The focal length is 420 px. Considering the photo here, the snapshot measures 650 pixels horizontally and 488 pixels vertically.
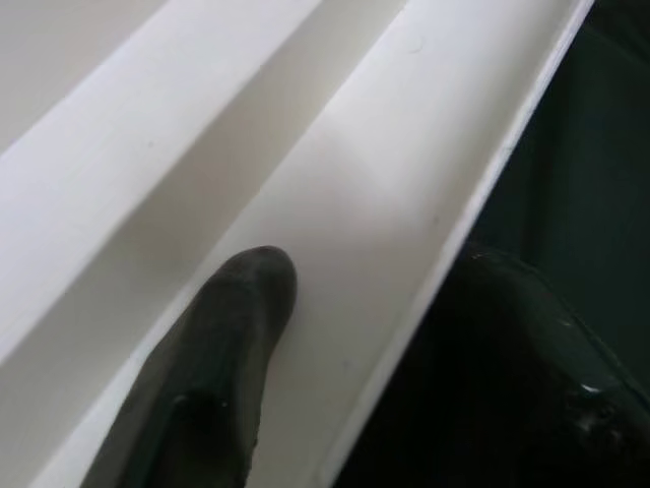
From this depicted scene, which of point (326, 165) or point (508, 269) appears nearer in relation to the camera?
point (508, 269)

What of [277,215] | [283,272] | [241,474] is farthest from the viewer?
[277,215]

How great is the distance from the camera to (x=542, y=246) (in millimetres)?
113

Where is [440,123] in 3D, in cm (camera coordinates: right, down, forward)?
(3.6, -3.8, 13.2)

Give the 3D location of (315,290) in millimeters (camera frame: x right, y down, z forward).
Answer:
(-4, 13, 108)

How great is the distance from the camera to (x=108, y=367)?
104 mm

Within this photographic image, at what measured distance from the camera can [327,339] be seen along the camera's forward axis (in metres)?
0.10

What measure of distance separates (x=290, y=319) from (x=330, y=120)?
70mm

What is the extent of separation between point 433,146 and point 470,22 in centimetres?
5.2

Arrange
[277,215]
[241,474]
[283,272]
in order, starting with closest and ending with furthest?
[241,474], [283,272], [277,215]

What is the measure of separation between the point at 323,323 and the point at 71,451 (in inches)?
2.70

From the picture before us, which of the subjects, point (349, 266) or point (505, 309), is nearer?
point (505, 309)

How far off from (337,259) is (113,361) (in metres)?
0.06

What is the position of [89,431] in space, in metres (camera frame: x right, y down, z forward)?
(-0.059, 0.046, 0.101)

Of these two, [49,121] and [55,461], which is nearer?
[55,461]

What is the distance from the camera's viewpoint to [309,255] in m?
0.12

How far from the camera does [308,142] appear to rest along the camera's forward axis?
134mm

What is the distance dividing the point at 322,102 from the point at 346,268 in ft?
0.20

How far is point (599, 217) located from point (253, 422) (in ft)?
0.36

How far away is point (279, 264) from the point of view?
0.291 ft

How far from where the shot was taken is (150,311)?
108 millimetres

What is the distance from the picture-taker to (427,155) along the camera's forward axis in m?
0.13

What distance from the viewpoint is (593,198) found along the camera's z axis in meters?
0.12
